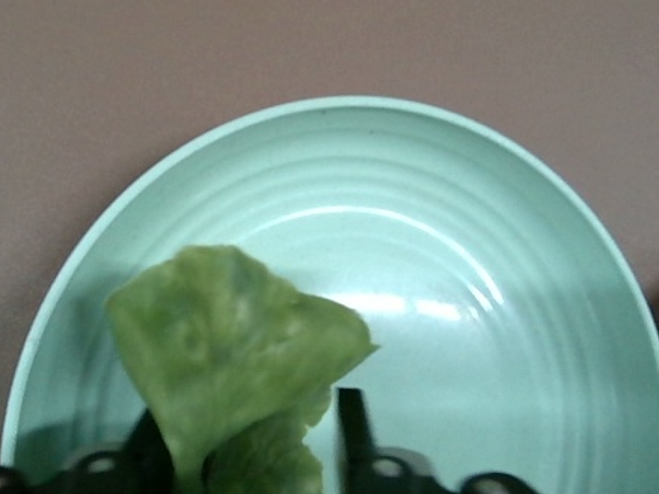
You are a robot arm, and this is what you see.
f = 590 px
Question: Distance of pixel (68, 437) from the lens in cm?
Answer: 15.1

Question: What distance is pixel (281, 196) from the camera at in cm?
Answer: 17.7

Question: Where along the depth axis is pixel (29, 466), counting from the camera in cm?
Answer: 13.9

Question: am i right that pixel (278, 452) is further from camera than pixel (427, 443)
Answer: no

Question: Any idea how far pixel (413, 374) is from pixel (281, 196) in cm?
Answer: 7.2

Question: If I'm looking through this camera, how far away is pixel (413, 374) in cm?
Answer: 19.3

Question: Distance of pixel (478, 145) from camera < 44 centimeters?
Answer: yes

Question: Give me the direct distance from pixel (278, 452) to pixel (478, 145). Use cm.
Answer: 11.0

